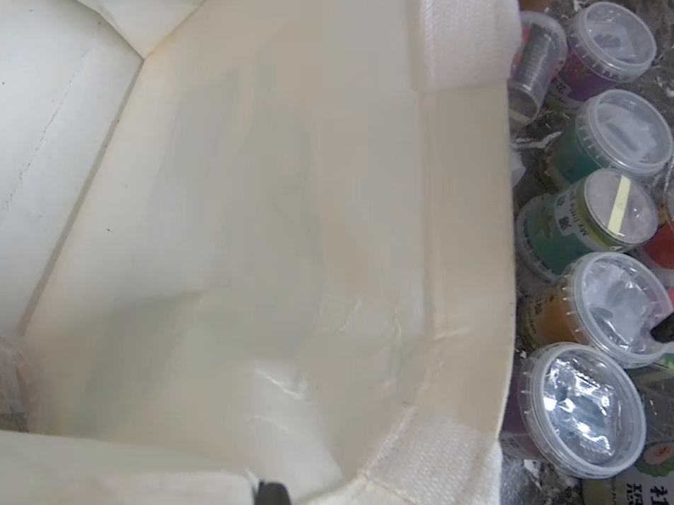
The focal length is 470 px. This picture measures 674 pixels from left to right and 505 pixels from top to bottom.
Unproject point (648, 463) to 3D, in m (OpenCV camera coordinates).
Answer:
(0.181, 0.118, 0.326)

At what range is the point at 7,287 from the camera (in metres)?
0.265

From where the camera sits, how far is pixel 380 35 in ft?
0.600

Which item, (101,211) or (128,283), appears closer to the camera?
(128,283)

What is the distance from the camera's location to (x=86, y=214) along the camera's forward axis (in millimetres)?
294

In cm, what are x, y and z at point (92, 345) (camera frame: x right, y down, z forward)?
(-14.5, 5.2, 26.0)

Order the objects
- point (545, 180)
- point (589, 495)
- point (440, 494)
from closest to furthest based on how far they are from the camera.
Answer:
point (440, 494) → point (589, 495) → point (545, 180)

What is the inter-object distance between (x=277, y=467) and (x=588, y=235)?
299 mm

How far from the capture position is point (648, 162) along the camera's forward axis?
39.5 cm

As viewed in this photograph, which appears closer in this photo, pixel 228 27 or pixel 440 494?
pixel 440 494

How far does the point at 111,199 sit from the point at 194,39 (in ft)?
0.369

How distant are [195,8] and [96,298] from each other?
0.610 ft

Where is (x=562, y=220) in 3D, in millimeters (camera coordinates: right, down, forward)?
(158, -22, 378)

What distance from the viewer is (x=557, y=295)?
1.136 ft

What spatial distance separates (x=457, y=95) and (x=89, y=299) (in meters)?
0.232

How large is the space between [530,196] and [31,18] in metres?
0.419

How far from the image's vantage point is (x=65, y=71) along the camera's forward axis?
31.2 cm

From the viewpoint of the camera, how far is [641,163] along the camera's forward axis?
0.391 meters

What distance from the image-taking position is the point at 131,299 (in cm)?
26.2

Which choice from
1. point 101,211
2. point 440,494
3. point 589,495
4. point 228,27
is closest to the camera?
point 440,494

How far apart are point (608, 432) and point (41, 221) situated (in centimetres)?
36.7

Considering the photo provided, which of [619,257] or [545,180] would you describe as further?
[545,180]

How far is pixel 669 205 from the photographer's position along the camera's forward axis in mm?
399
